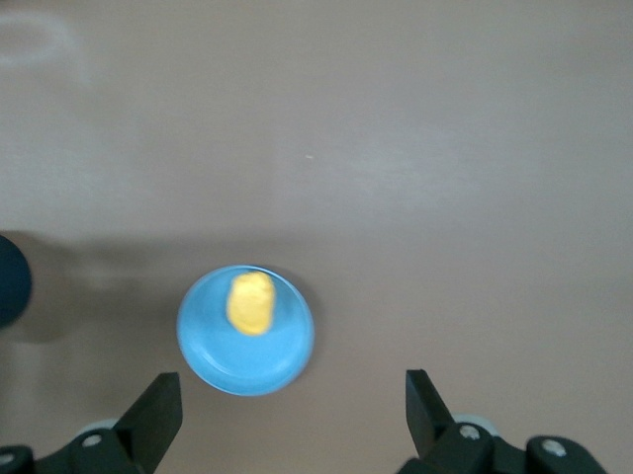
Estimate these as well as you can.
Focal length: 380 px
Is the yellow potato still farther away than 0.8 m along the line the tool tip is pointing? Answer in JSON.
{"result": false}
